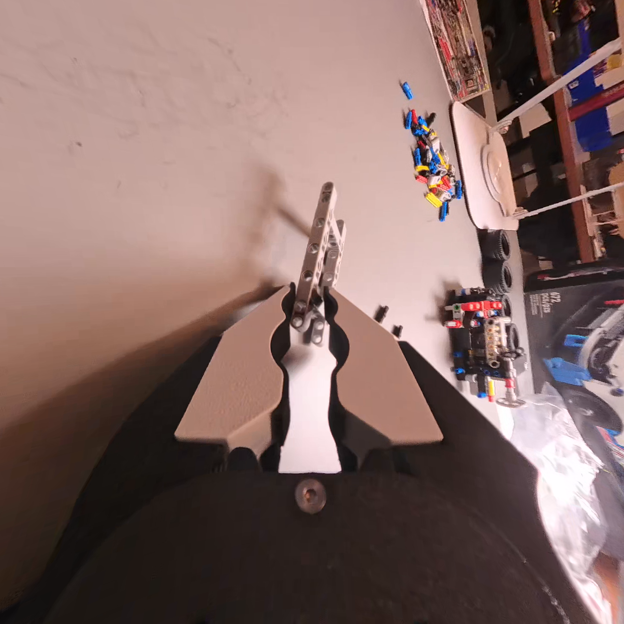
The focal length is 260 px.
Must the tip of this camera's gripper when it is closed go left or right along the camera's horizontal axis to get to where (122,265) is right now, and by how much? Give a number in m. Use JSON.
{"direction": "left", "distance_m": 0.077}

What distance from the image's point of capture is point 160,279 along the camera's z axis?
0.115 metres

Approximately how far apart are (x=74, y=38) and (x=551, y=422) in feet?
1.687

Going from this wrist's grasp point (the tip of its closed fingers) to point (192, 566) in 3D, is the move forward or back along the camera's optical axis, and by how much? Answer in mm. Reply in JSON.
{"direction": "back", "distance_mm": 111}

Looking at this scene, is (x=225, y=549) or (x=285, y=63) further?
(x=285, y=63)

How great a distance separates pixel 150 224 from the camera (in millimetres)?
114

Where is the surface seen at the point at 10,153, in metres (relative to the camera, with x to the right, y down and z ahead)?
(-0.103, -0.054, 0.090)

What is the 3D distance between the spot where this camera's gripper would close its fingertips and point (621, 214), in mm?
1742

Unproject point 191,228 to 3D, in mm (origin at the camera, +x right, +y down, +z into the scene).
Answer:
(-57, -40, 125)

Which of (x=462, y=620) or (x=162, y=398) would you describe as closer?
(x=462, y=620)

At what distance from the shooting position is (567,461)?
31.7 centimetres

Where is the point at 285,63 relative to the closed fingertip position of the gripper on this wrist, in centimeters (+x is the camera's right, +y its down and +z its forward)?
(-1.7, -14.8, 1.9)

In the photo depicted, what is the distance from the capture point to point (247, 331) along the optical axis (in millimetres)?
98

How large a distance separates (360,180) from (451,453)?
0.661ft

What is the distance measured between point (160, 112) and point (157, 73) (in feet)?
0.062

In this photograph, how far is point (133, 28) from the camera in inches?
4.61

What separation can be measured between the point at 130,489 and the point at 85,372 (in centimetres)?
6.4

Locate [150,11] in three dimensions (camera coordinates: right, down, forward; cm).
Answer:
(-7.5, -14.1, 12.3)

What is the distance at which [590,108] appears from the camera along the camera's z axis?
112.1 centimetres

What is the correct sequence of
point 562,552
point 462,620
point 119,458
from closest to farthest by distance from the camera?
point 462,620, point 119,458, point 562,552

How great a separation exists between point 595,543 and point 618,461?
4.84 inches

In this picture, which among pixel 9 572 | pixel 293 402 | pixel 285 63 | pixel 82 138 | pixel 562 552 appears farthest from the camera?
pixel 562 552

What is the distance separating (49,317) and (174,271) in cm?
4.5

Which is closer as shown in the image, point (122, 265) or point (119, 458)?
point (119, 458)

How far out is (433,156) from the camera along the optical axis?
10.87 inches

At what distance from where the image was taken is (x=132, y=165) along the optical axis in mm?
112

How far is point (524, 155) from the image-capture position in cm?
155.1
